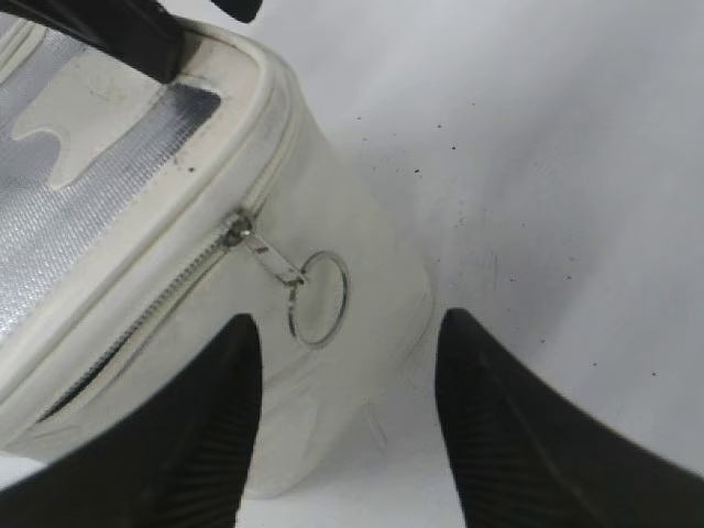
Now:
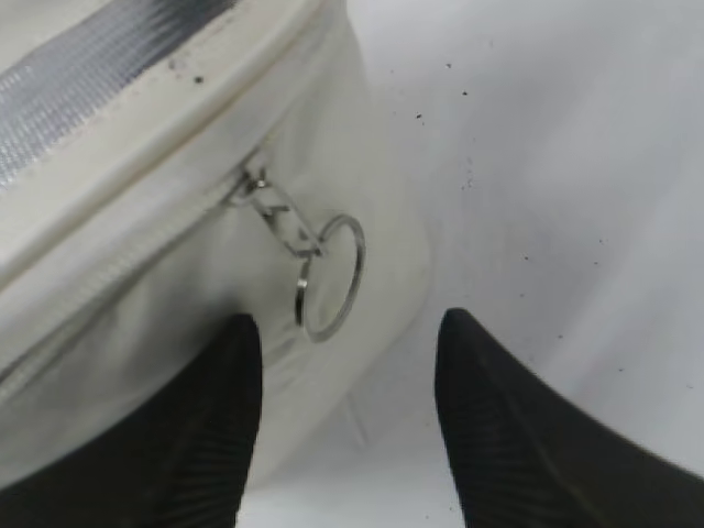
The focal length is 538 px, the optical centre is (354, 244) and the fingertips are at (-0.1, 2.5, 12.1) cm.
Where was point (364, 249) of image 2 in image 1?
[348, 275]
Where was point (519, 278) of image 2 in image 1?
[509, 296]
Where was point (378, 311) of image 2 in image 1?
[384, 330]
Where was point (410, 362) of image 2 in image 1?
[419, 374]
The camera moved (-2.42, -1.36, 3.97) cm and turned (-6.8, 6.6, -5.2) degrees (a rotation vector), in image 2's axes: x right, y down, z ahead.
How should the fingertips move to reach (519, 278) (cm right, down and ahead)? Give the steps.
Same point in image 1: (509, 296)
Lens distortion: small
Corrected for the turn = (509, 296) rotated by (6.8, -6.6, 5.2) degrees = (441, 242)
Parallax in x = 441 − 519 = -78 px
Pixels from centre = 441 − 354 = 87 px
Depth = (focal length × move right − pixels from centre × move ahead) / parallax = (538 × (-2.42) − 87 × 3.97) / (-78) = (-1301.96 − 345.39) / (-78) = -1647.35 / (-78) = 21.1 cm
Right of the camera = (x − centre x) × depth / focal length = (519 − 354) × 21.1 / 538 = 6.5 cm
Down from the camera = (y − centre y) × depth / focal length = (278 − 244) × 21.1 / 538 = 1.3 cm
Offset = (right, down, depth) − fingertips = (6.5, 1.3, 21.1) − (-0.1, 2.5, 12.1) = (6.6, -1.2, 9.0) cm
Between the fingers? no
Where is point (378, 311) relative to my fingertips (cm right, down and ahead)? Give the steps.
Same point in image 1: (384, 330)
Lens distortion: small
Corrected for the turn = (384, 330) rotated by (6.8, -6.6, 5.2) degrees = (317, 265)
Parallax in x = 317 − 378 = -61 px
Pixels from centre = 317 − 354 = -37 px
Depth = (focal length × move right − pixels from centre × move ahead) / parallax = (538 × (-2.42) − (-37) × 3.97) / (-61) = (-1301.96 − (-146.89)) / (-61) = -1155.07 / (-61) = 18.9 cm
Right of the camera = (x − centre x) × depth / focal length = (378 − 354) × 18.9 / 538 = 0.8 cm
Down from the camera = (y − centre y) × depth / focal length = (311 − 244) × 18.9 / 538 = 2.4 cm
Offset = (right, down, depth) − fingertips = (0.8, 2.4, 18.9) − (-0.1, 2.5, 12.1) = (0.9, -0.1, 6.8) cm
Between the fingers? no
